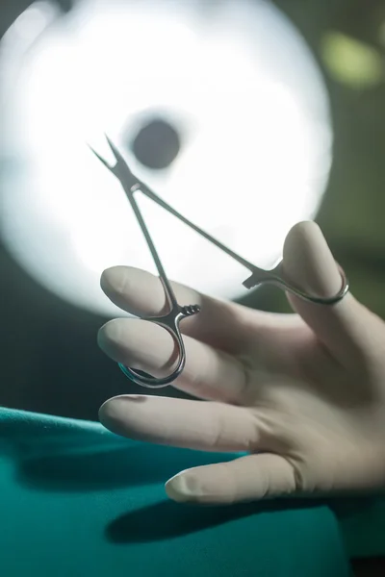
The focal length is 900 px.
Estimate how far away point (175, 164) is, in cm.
46.8
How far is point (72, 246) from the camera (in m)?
0.459
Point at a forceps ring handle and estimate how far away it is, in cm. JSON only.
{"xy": [178, 340], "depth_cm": 36.1}
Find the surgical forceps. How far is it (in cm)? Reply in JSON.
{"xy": [171, 299], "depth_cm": 36.6}
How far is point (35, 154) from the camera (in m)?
0.470
